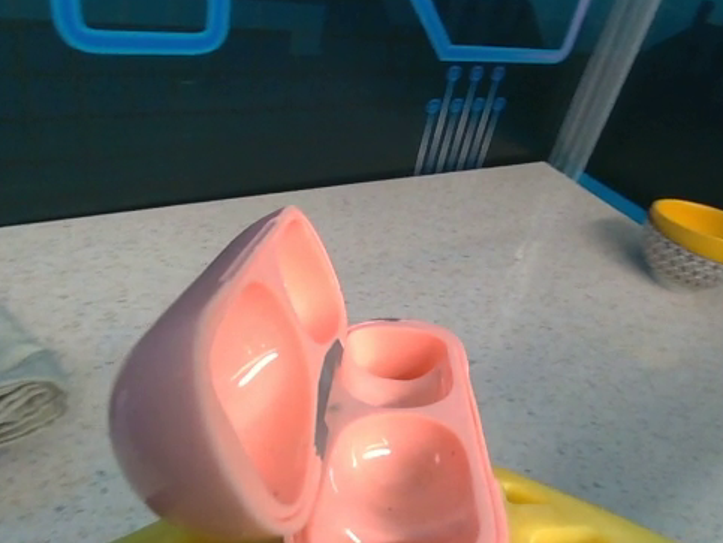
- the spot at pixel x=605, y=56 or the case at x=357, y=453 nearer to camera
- the case at x=357, y=453
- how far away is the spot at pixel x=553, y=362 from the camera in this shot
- 483 millimetres
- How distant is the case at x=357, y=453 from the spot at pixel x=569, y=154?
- 867 millimetres
